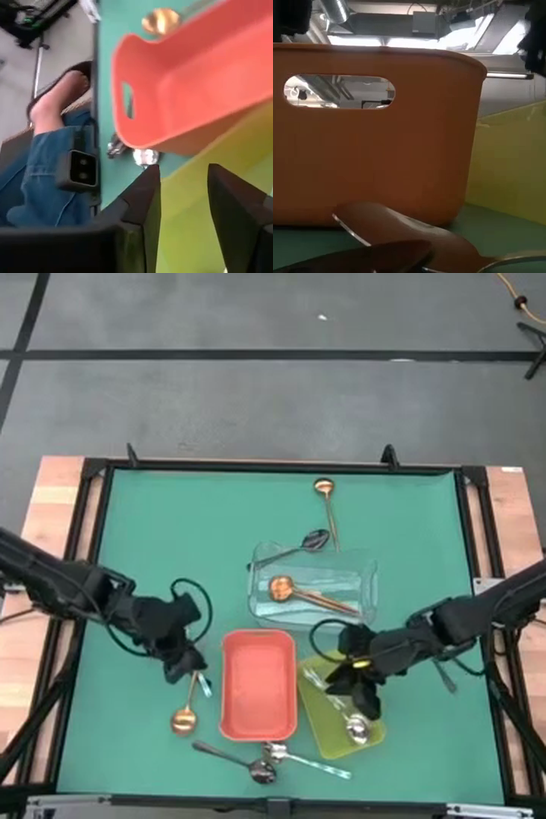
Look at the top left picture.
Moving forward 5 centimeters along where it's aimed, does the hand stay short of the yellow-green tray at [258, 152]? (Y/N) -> Y
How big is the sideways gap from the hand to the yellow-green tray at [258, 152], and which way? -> Close to 0.074 meters right.
